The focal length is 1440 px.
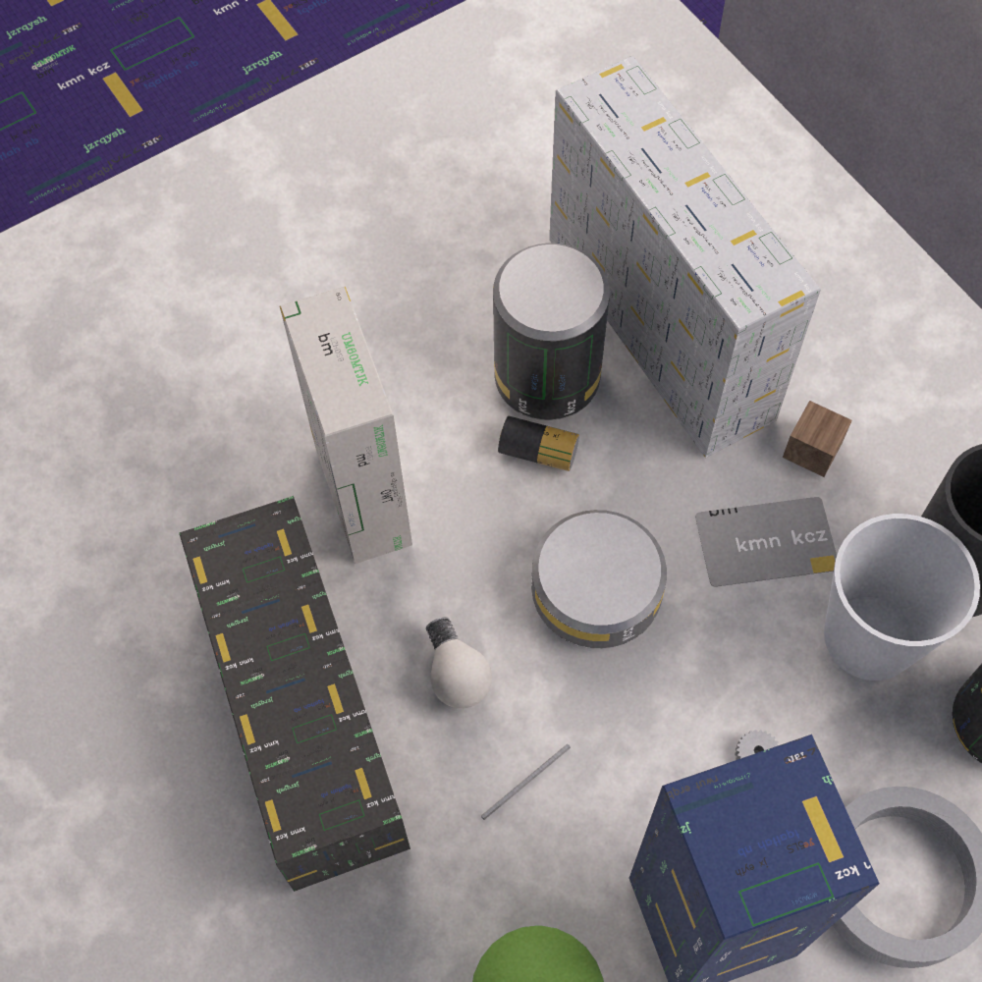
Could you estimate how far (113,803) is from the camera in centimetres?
88.0

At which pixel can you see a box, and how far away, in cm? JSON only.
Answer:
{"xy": [350, 422], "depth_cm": 79.5}

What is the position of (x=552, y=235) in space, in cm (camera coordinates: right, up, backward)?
(4.5, 18.6, -105.2)

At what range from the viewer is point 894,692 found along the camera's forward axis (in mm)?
906

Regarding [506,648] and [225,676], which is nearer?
[225,676]

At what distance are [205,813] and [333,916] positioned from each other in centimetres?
10.1

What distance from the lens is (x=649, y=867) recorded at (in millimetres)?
772

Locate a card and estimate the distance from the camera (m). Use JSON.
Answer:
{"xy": [766, 541], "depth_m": 0.952}

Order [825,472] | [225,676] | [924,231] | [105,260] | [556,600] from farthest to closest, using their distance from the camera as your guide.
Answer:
1. [924,231]
2. [105,260]
3. [825,472]
4. [556,600]
5. [225,676]

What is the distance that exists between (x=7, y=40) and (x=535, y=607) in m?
1.790

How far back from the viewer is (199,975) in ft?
2.739

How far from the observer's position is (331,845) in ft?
2.608

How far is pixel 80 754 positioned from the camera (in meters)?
0.894

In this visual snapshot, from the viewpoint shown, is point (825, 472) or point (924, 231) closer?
point (825, 472)

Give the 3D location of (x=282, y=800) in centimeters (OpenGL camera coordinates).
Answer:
(-11.6, -17.3, -80.6)

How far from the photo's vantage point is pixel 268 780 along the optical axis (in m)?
0.811

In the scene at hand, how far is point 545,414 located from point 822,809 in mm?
395

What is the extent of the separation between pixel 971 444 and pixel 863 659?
0.202 meters

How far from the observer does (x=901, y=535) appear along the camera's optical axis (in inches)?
34.19
